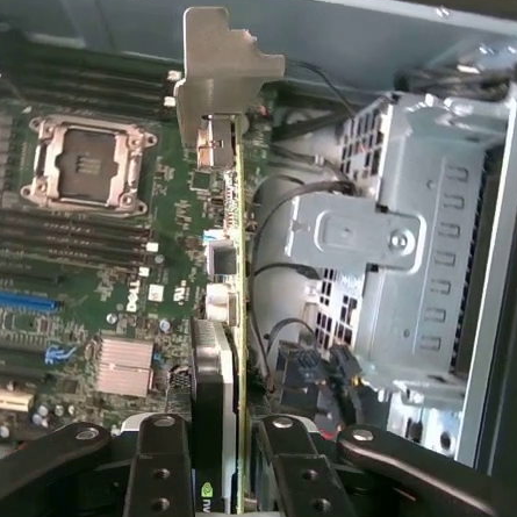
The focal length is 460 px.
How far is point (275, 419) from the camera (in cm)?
11.0
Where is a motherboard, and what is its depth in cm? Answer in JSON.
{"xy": [59, 222], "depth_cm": 37.0}
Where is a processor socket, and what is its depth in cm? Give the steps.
Position in the image: (87, 158)
Edge pixels: (35, 159), (138, 173)
Apparent size = √((138 − 35)² + (173 − 159)²) = 104 px
True size ≈ 8.4 cm
Depth = focal length × true size ÷ apparent size = 460 × 8.4 ÷ 104 = 37.2 cm
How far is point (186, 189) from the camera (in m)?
0.375
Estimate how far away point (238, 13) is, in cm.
26.9
